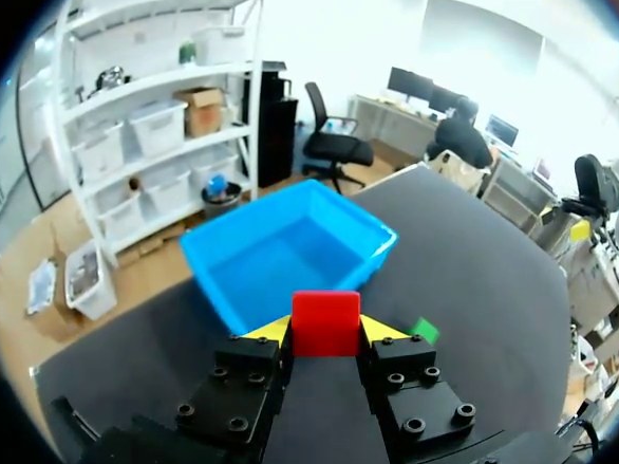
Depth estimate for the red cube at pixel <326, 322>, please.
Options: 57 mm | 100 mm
100 mm
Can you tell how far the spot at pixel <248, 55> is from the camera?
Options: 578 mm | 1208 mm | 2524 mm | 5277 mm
1208 mm
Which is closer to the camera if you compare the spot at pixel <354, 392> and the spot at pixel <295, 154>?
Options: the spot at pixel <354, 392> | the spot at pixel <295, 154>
the spot at pixel <354, 392>
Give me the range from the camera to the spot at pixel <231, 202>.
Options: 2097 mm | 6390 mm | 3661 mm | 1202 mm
1202 mm
